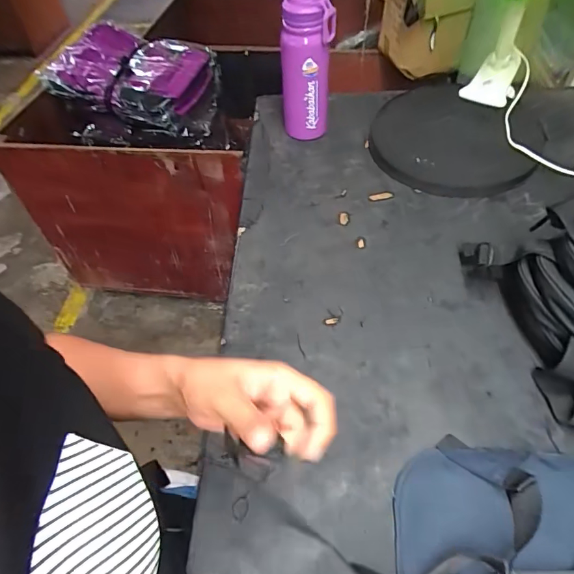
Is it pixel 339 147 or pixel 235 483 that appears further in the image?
pixel 339 147

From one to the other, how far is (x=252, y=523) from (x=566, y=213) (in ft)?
1.44

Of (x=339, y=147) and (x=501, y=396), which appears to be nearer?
(x=501, y=396)

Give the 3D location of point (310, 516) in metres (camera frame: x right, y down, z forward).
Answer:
(0.022, 0.214, 0.396)

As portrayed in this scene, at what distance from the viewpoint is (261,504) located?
1.325 feet

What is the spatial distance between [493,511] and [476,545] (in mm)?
33

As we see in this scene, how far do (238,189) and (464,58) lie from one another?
70.6cm

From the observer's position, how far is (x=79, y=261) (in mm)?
1457

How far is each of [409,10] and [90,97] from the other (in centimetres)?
92.8

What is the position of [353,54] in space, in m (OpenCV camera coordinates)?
(0.217, -0.762, 1.393)

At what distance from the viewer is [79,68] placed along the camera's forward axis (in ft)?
4.22

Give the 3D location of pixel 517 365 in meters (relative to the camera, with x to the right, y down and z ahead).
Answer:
(0.264, 0.090, 0.487)

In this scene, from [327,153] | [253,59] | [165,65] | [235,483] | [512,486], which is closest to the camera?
[512,486]

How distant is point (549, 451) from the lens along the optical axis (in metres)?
0.42

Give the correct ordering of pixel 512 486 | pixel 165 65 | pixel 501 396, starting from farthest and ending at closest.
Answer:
pixel 165 65, pixel 501 396, pixel 512 486

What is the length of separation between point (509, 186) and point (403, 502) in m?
0.51

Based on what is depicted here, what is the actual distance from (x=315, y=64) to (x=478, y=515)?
63.2 cm

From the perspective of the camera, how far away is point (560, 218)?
0.44m

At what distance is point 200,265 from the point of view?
136.3 centimetres

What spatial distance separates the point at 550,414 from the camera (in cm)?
44.6

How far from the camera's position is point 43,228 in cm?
133.1

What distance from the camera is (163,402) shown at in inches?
13.22

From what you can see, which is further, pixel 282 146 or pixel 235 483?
pixel 282 146
